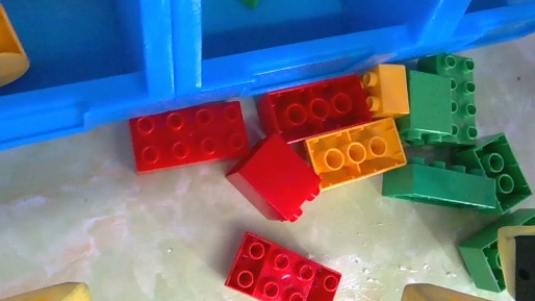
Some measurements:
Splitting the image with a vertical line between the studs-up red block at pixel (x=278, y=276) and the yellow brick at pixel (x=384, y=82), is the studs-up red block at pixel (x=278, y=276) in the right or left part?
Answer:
left
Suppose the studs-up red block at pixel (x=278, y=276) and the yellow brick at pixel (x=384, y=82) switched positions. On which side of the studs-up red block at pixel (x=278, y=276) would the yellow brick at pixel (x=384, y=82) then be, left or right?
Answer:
left
